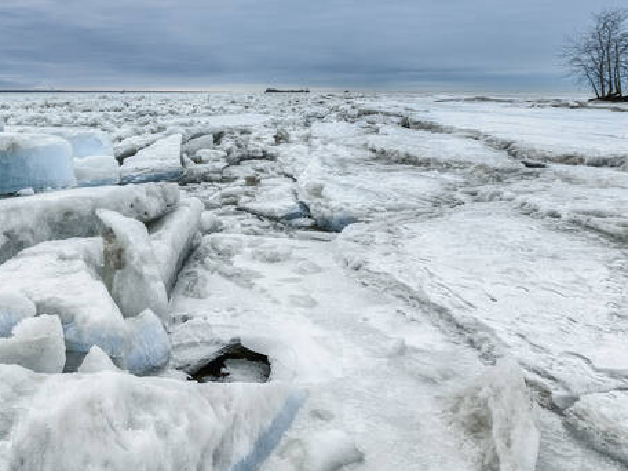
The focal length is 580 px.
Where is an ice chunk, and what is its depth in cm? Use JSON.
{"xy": [48, 219], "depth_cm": 299.5}
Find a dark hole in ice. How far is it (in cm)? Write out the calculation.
Location: (233, 367)
Opposite edges: (189, 372), (269, 362)
Apparent size = √((269 - 189)² + (372 - 362)²) = 81 px
Real size ≈ 32.4 cm
Depth = focal length × real size / apparent size = 580 × 32.4 / 81 = 232.0 cm
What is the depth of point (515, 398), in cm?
179.4
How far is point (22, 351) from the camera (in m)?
1.703
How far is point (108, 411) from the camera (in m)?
1.477
